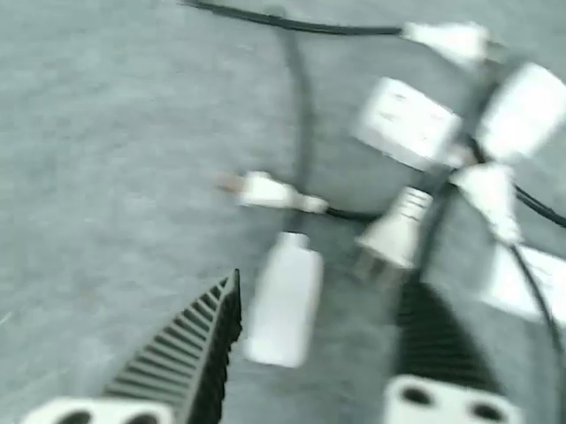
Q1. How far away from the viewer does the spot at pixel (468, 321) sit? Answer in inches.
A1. 7.9 inches.

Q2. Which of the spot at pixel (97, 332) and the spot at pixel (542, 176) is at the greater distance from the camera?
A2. The spot at pixel (542, 176).

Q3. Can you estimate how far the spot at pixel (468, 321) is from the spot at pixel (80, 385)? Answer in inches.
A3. 7.3 inches.

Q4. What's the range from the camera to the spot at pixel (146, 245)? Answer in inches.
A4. 7.6 inches.

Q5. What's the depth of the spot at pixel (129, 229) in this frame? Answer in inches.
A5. 7.6 inches.

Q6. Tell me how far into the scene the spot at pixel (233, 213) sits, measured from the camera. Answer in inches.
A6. 7.9 inches.

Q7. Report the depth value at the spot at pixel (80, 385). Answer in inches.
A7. 7.0 inches.

